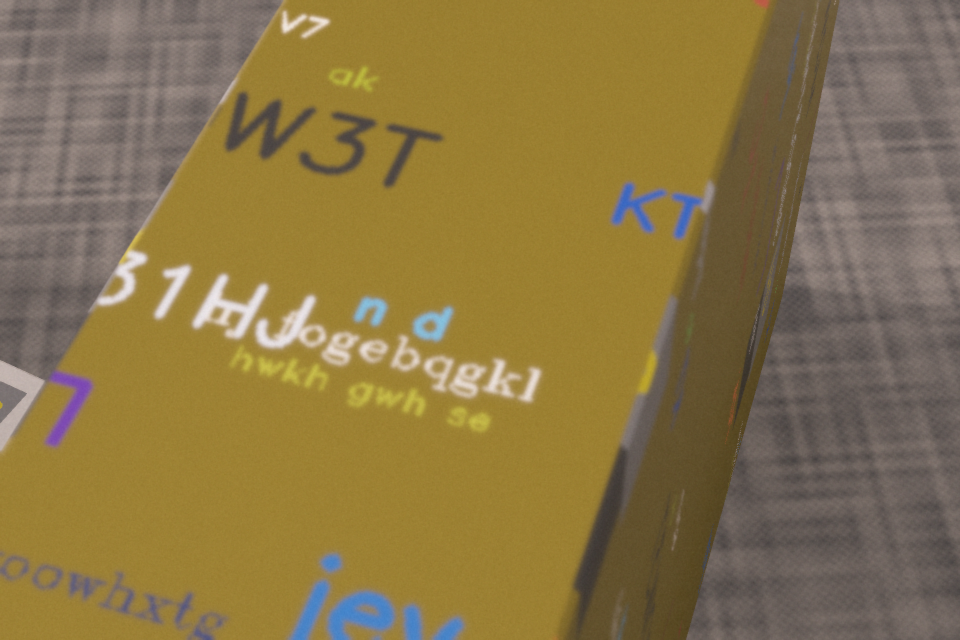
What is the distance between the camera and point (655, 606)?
Approx. 26.3 cm.
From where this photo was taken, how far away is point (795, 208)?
Approx. 40.1 cm.
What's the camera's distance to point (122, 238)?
Approx. 45.9 cm.
